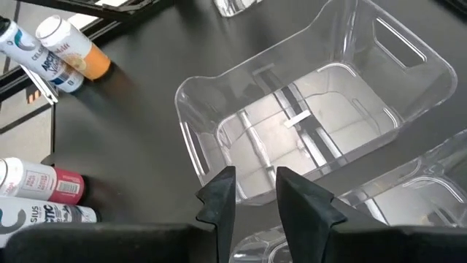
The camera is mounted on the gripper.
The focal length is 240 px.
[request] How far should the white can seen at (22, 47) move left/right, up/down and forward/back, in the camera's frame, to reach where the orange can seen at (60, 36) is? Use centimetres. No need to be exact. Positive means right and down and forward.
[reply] [7, -2, 0]
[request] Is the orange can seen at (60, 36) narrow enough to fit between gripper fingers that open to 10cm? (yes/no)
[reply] Yes
